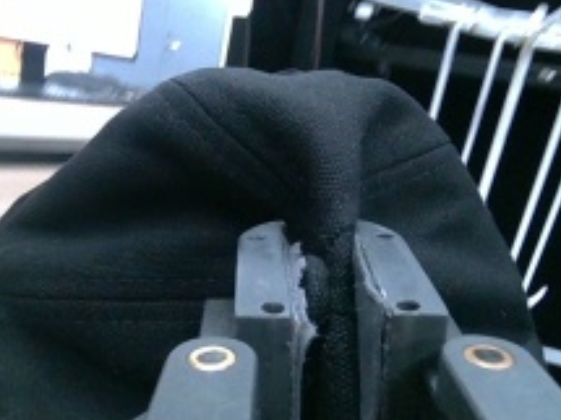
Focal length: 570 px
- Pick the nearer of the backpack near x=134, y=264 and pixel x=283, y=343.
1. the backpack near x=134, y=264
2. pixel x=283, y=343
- 2. pixel x=283, y=343
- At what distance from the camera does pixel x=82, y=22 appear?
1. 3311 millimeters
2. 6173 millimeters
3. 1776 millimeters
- 3. 1776 millimeters
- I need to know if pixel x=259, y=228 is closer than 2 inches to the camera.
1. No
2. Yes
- 1. No
